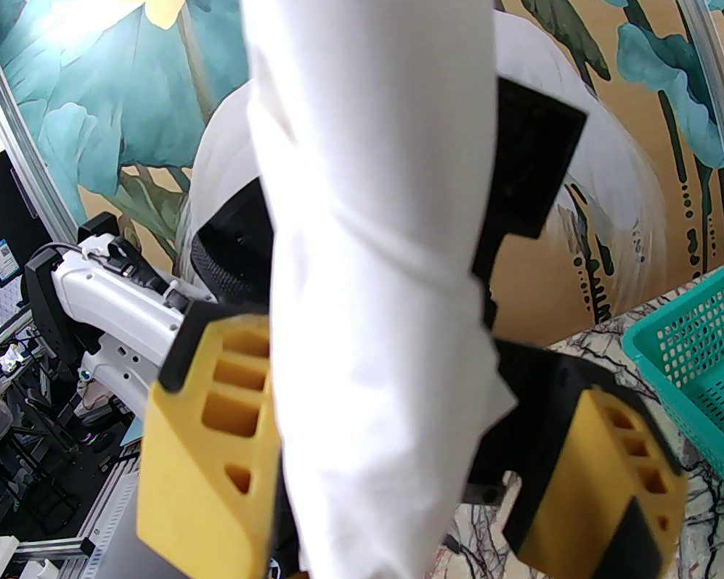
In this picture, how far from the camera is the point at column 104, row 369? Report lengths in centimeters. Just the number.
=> 37.9
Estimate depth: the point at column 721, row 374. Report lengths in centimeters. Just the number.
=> 42.7
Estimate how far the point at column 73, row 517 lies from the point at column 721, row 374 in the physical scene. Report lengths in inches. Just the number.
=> 112.6
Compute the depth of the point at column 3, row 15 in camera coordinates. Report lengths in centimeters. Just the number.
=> 51.7
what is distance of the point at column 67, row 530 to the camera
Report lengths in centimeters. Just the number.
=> 203.0
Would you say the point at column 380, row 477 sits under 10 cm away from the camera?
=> yes
